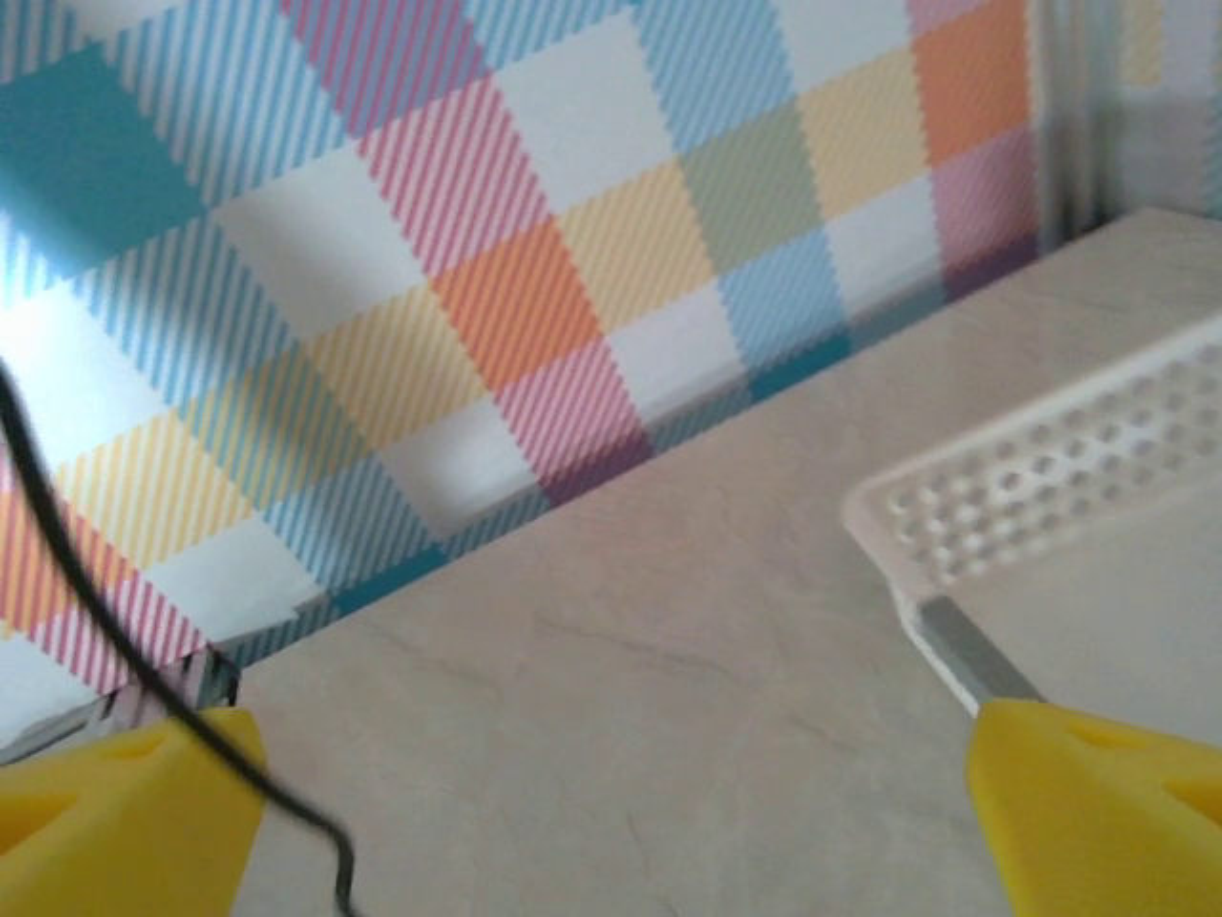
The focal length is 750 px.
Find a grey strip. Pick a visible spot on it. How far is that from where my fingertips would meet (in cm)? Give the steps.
Where the fingertips would meet: pixel (614, 744), depth ≈ 9.3 cm
Grey strip: pixel (969, 654), depth ≈ 22.0 cm
Ahead = object depth − fingertip depth = 22.0 − 9.3 = 12.7 cm
Right of the fingertips ≈ 10.7 cm
Down from the fingertips ≈ 2.2 cm
Straight-line distance = √(ahead² + right² + down²) = √(12.7² + 10.7² + 2.2²) = 16.8 cm
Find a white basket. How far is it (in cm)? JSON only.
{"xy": [1007, 495], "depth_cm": 30.7}
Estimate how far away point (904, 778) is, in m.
0.282
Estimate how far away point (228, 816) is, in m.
0.087
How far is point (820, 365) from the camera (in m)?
0.580
